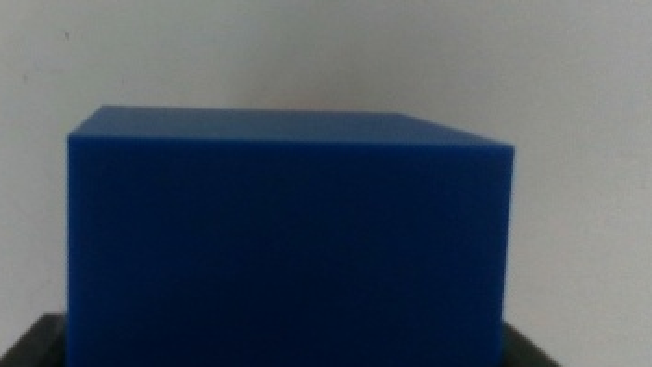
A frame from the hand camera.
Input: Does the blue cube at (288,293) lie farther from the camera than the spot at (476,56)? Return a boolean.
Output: false
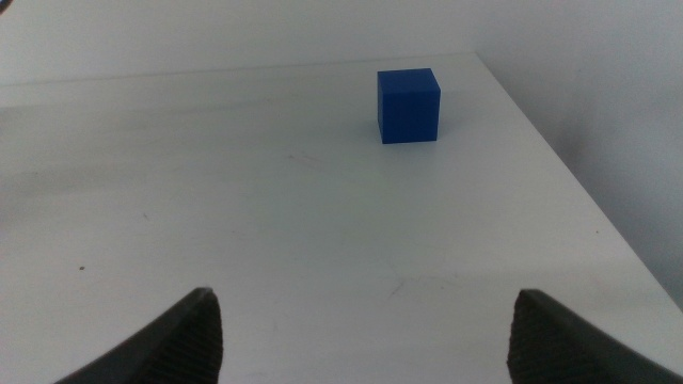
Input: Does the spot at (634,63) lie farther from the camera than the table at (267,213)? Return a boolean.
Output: true
